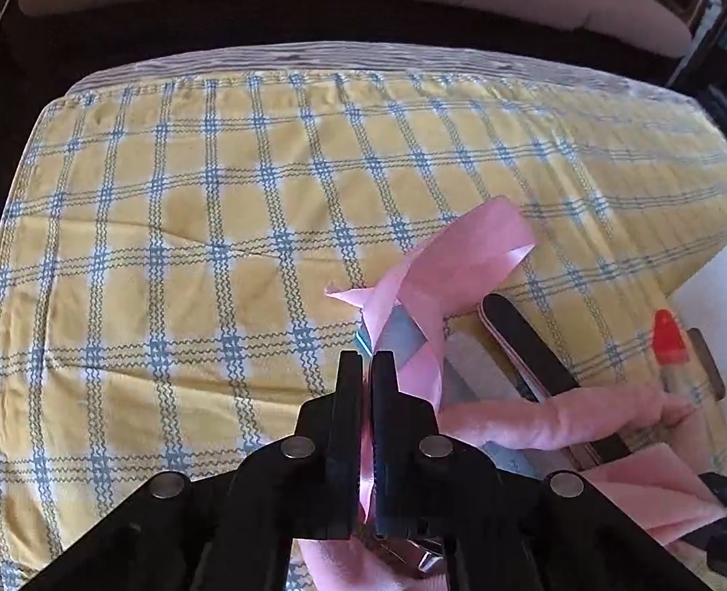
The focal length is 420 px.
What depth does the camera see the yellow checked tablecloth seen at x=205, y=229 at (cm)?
18.3 cm
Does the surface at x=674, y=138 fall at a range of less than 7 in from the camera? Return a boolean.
false
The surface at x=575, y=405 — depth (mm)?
148 mm
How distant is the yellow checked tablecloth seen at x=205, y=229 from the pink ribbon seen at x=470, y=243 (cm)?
11.9 cm
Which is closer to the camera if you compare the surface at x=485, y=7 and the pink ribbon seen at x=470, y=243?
the pink ribbon seen at x=470, y=243
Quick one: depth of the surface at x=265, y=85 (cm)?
24.3 cm
